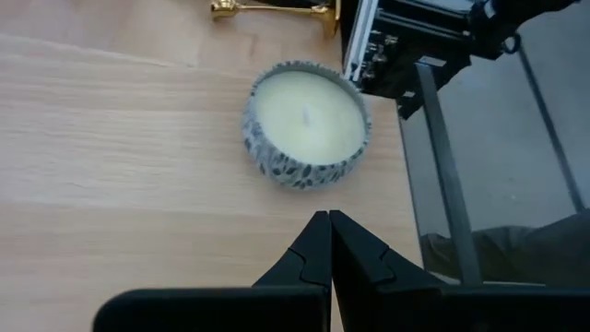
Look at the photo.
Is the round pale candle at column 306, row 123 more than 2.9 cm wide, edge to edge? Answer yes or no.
Yes.
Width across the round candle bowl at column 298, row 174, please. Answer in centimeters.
5.9 cm.
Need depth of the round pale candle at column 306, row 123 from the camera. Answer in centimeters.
14.2 cm.
